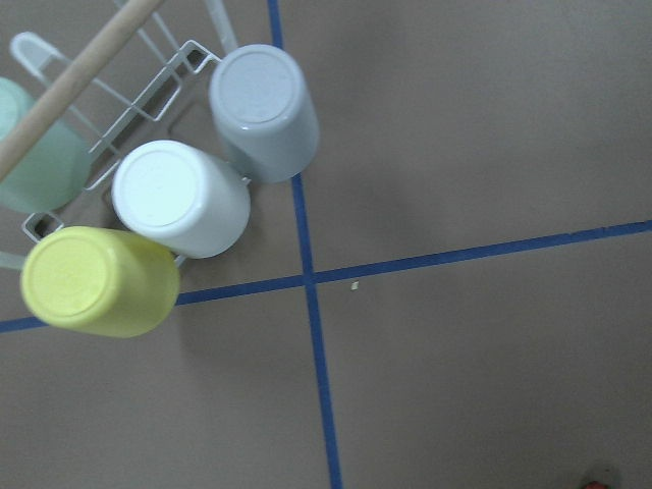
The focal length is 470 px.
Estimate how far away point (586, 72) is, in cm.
44.6
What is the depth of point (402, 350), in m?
0.41
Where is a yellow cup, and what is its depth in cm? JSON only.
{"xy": [105, 282], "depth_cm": 26.3}
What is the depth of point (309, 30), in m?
0.46
